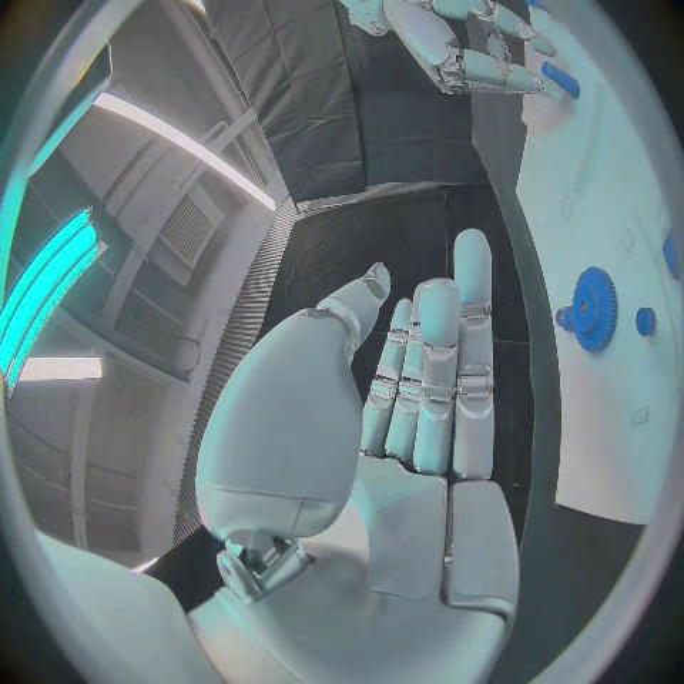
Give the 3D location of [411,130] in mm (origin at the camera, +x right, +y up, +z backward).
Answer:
(354, 930, -781)

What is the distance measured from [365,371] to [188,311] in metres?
1.544

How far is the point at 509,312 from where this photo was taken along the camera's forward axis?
0.595 metres

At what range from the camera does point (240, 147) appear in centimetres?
174.0

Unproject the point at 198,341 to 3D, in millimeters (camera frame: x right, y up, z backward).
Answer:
(-1129, 14, -1240)

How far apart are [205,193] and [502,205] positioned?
2.176m

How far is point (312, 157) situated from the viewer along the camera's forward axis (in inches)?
40.08

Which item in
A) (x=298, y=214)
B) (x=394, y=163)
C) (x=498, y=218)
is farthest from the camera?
(x=298, y=214)

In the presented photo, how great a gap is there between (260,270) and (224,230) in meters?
0.793

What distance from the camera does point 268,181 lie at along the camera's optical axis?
2.084m

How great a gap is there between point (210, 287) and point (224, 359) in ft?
2.421

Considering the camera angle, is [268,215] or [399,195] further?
[268,215]

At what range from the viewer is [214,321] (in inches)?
50.92

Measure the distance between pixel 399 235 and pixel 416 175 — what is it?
0.415m

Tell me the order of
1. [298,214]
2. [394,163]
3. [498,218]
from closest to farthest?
[498,218] → [394,163] → [298,214]

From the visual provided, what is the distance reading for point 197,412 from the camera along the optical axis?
103.6 cm

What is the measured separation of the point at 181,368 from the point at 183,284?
0.576 m

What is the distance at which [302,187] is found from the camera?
47.35 inches

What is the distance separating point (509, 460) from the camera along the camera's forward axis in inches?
17.66

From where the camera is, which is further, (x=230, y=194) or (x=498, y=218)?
(x=230, y=194)

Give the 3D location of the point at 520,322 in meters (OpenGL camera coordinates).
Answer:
(0.669, 0.064, -0.565)

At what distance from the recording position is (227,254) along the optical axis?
159.7 centimetres

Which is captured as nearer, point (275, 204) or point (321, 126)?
point (321, 126)
